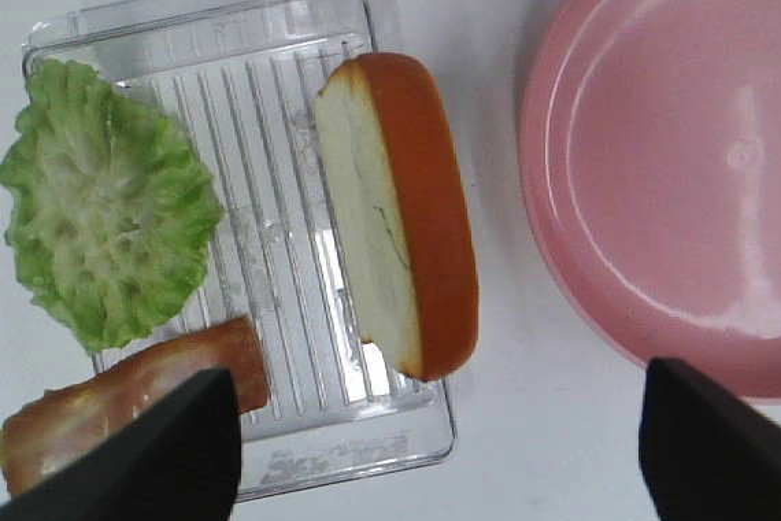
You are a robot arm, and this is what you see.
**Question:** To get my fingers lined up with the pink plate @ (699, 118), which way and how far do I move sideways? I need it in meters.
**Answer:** 0.118 m to the right

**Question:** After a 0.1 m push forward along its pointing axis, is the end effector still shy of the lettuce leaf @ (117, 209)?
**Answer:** yes

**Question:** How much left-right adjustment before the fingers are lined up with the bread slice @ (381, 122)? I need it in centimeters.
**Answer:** 1.3 cm to the left

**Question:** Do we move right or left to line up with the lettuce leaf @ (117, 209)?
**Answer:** left

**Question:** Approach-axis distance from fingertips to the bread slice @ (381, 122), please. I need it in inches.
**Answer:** 2.8 in

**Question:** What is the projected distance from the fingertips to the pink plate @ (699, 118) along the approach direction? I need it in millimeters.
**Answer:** 194 mm

